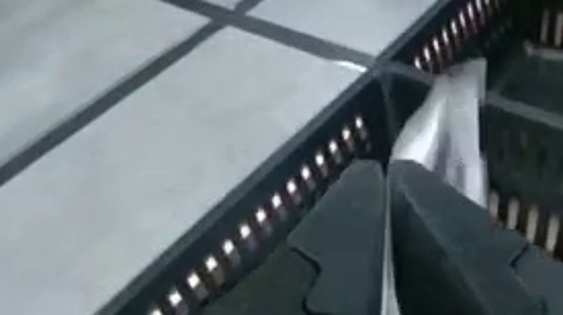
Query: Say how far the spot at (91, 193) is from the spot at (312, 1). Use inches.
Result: 36.6
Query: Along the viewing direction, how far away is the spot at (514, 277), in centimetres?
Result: 6.7
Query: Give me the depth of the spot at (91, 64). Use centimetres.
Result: 207.8
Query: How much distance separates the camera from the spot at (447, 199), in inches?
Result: 3.5
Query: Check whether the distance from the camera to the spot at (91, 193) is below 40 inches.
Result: Nope.
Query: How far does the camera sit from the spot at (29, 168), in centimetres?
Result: 174.6
